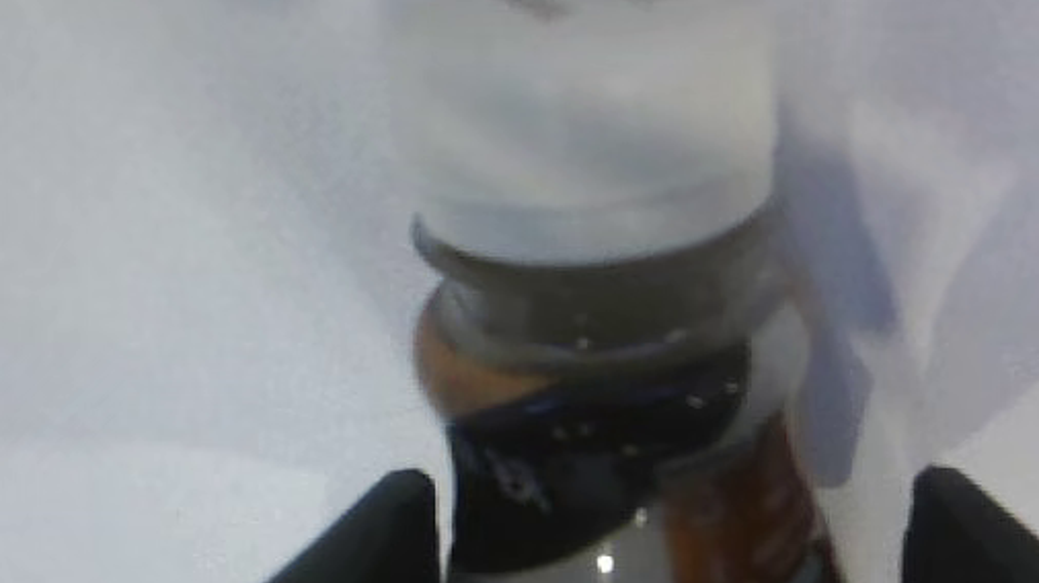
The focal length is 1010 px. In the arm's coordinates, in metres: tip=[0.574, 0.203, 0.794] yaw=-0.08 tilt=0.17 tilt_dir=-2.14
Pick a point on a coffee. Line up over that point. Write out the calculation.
Coffee: pixel (614, 536)
Where the gripper would land: (673, 542)
Error right in the picture: about -0.004 m
Error up in the picture: about 0.025 m
Picture right, in the arm's axes = (cos(yaw), sin(yaw)) = (cos(-0.08), sin(-0.08)) = (0.997, -0.080)
Picture up, in the arm's axes = (-sin(yaw), cos(yaw)) = (0.080, 0.997)
Move = error right * picture right + error up * picture up = -0.004 * (0.997, -0.080) + 0.025 * (0.080, 0.997) = (-0.002, 0.025) m
Target = tip + move = (0.574, 0.203) + (-0.002, 0.025) = (0.572, 0.228) m
Distance to move = sqrt((-0.002)^2 + 0.025^2) = 0.025 m
Lined up already (within 0.02 m)? 0.025 >= 0.02, so no
